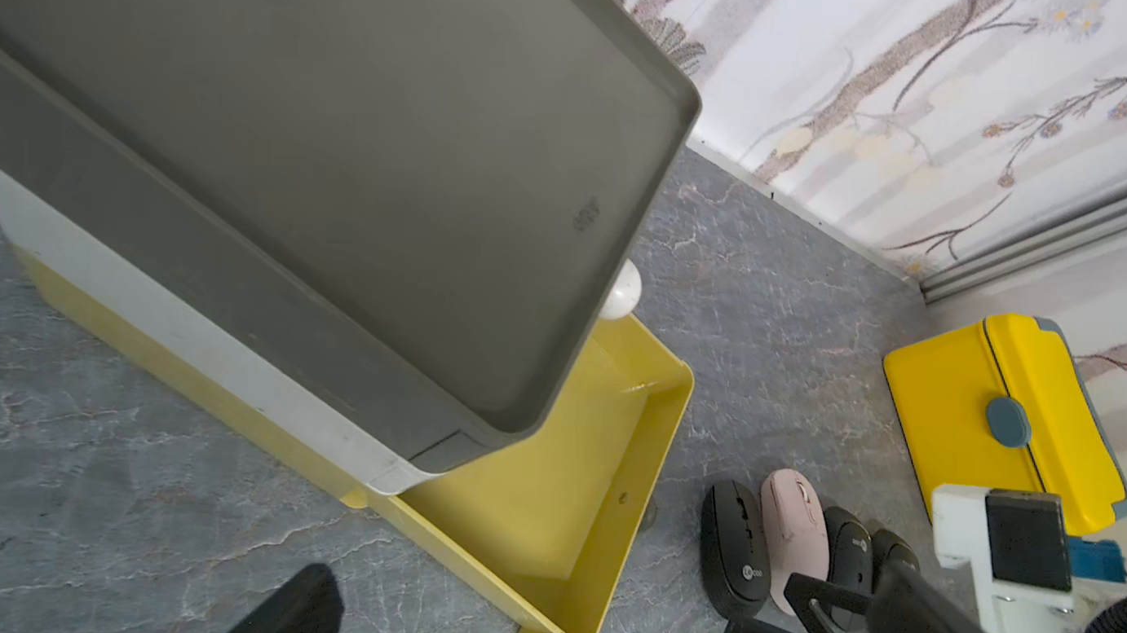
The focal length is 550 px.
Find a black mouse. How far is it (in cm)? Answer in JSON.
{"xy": [736, 572], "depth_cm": 41.8}
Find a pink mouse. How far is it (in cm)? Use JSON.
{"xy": [791, 507], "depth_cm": 47.6}
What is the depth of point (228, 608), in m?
0.27
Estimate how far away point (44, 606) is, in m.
0.24
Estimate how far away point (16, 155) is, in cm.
15.4
